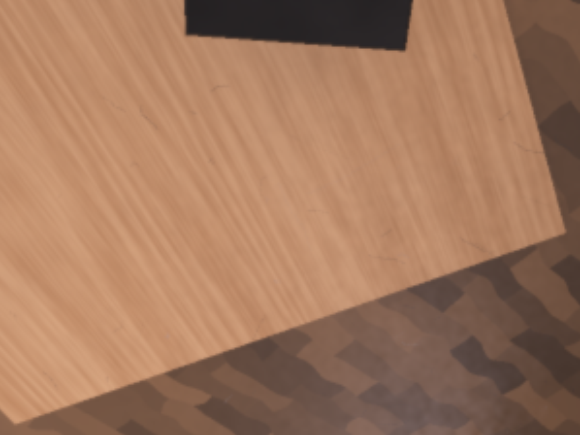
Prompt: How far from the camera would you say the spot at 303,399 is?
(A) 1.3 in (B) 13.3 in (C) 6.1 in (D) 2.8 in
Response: (B) 13.3 in

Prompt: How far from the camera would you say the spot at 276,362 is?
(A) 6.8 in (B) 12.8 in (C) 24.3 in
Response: (B) 12.8 in

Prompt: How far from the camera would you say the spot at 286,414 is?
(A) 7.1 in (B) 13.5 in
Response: (B) 13.5 in

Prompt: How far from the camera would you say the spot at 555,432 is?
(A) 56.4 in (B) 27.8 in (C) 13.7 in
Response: (C) 13.7 in

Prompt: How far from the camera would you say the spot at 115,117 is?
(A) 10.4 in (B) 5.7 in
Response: (A) 10.4 in

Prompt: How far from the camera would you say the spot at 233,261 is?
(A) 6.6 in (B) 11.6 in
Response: (B) 11.6 in

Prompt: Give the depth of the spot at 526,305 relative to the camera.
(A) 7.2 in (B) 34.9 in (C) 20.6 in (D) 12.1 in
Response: (D) 12.1 in

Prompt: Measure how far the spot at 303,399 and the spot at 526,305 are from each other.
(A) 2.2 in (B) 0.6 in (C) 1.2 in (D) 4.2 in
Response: (D) 4.2 in

